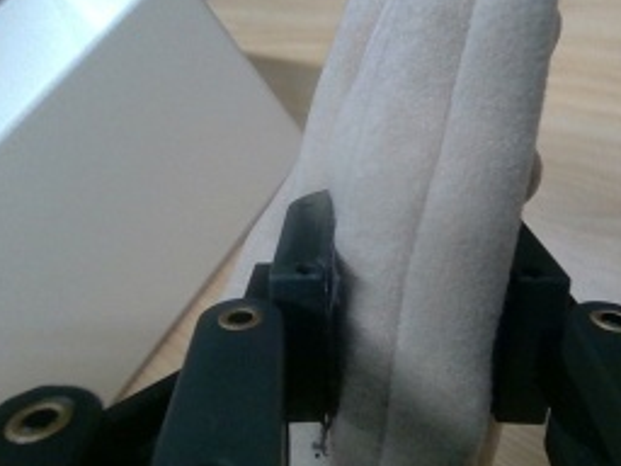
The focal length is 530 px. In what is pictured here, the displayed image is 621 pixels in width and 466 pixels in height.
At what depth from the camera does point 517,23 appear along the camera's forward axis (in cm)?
6.6

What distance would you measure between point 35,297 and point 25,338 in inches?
0.85

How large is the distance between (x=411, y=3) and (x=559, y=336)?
0.053m

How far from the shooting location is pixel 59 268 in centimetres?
26.5

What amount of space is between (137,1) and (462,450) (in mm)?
243

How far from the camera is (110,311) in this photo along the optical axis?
0.956 ft

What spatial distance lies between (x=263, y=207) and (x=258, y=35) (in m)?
0.218

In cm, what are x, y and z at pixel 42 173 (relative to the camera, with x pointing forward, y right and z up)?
(24.5, -12.1, 2.7)

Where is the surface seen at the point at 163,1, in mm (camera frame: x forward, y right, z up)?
(254, -70, 112)

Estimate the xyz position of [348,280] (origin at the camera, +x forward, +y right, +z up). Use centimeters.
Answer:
(8.2, 0.6, -0.7)

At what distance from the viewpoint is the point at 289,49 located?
0.438 meters

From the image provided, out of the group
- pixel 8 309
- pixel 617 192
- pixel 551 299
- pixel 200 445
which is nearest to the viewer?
pixel 200 445

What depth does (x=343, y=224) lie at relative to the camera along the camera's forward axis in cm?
8.5

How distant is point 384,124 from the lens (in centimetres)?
7.8

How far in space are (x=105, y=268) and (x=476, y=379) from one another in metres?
0.244

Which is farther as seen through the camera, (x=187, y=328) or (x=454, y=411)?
(x=187, y=328)

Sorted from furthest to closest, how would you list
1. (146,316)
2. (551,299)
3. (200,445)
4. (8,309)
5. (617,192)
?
(146,316), (8,309), (617,192), (551,299), (200,445)

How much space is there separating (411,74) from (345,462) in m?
0.062

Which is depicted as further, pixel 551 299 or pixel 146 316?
pixel 146 316

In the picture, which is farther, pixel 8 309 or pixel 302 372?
pixel 8 309

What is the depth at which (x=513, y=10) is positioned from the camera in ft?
0.217

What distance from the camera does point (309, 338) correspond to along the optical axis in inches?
3.10

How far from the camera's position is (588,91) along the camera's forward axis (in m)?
0.268
